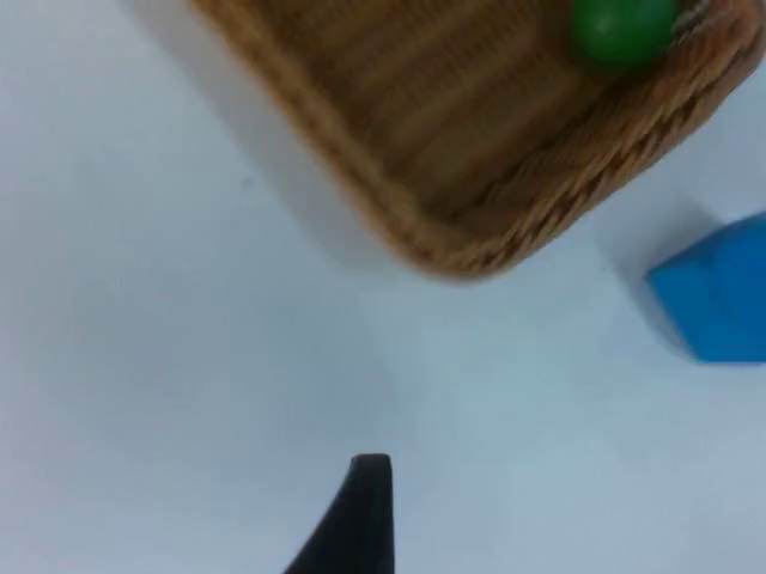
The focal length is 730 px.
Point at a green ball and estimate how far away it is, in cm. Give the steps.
Position in the image: (619, 25)
Opposite edges: (572, 35), (675, 35)
Size in pixels = 675 - 572 = 103 px
Actual size: about 4.3 cm
Depth = focal length * actual size / size in pixels = 730 * 4.3 / 103 = 30.5 cm
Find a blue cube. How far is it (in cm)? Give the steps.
Position in the image: (718, 305)
Opposite edges: (705, 237), (705, 361)
Size in pixels = 361 - 237 = 124 px
Actual size: about 5.5 cm
Depth = focal length * actual size / size in pixels = 730 * 5.5 / 124 = 32.4 cm
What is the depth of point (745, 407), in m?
0.33
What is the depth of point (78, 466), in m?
0.31
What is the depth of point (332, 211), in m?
0.33
